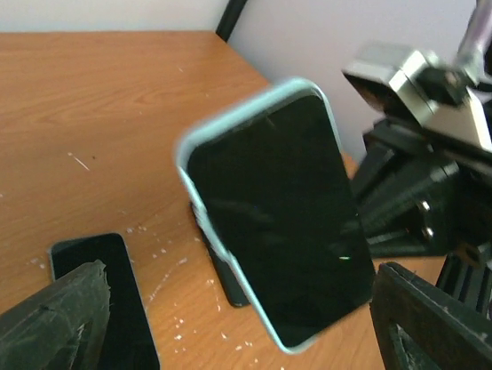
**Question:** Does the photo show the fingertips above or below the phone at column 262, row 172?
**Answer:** The fingertips appear below the phone at column 262, row 172 in the photo.

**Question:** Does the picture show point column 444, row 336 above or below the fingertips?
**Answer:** Point column 444, row 336 appears below the fingertips in the picture.

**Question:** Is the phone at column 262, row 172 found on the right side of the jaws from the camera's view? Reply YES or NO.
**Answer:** YES

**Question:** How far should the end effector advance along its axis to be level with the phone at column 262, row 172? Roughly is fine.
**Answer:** In the pointing direction, the distance still to close between the jaws and the phone at column 262, row 172 is 0.07 m.

